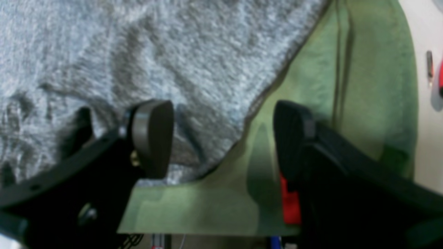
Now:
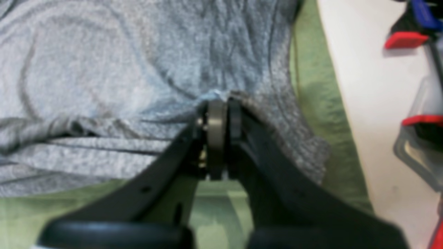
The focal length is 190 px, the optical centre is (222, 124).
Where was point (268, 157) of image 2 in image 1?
on the gripper
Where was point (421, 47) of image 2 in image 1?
out of view
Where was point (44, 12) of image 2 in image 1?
out of view
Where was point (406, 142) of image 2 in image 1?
out of view
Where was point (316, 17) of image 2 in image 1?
out of view
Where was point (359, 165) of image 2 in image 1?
out of view
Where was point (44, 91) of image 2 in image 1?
out of view
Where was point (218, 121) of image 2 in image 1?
moved
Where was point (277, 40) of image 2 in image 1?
out of view
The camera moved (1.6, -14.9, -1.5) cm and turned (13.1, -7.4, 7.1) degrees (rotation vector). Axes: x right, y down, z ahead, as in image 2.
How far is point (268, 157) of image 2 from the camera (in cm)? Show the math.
Match in image 1: it moves with the camera, so can't triangulate
Depth ~ 7.3 cm
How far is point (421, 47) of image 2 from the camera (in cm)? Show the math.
Match in image 1: out of view, so can't triangulate
Depth ~ 16.7 cm
